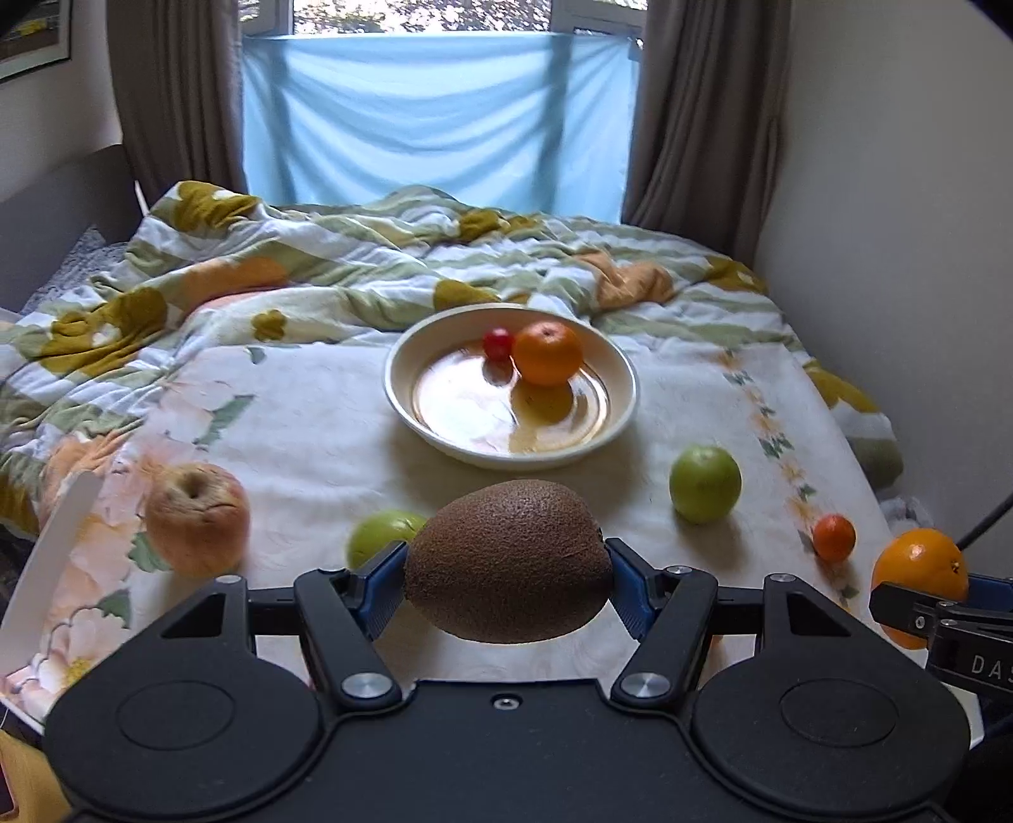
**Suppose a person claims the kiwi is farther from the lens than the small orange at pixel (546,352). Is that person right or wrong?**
wrong

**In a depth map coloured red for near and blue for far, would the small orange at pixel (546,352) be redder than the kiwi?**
no

